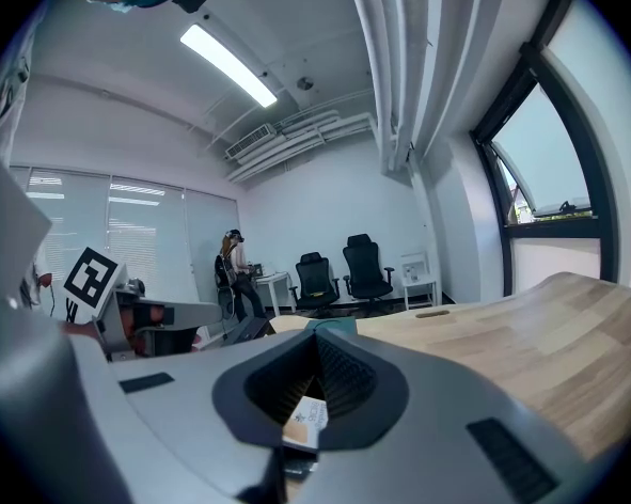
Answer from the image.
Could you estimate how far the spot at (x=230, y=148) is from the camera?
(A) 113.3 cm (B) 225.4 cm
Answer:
B
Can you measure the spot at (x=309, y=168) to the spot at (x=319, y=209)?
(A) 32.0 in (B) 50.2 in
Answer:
A
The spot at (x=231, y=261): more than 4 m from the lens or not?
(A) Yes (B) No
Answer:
B
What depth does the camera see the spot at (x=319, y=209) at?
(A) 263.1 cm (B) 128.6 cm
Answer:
A
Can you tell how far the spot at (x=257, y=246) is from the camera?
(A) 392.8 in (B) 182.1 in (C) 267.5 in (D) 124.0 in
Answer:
D
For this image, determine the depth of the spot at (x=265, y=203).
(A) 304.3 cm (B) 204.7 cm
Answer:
A
